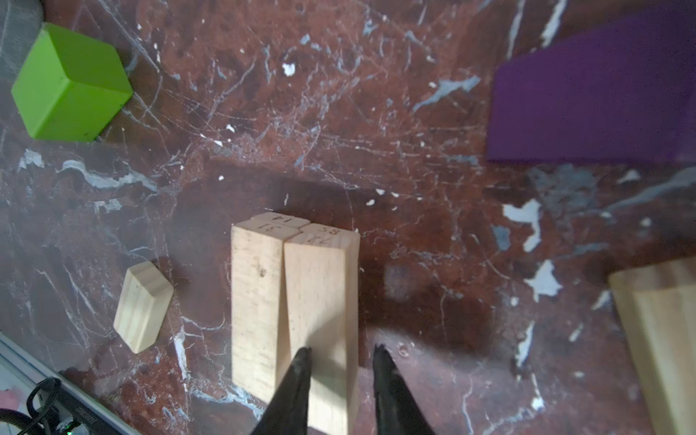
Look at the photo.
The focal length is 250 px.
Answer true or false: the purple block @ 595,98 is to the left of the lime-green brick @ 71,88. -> false
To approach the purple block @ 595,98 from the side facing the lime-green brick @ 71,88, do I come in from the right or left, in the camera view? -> left
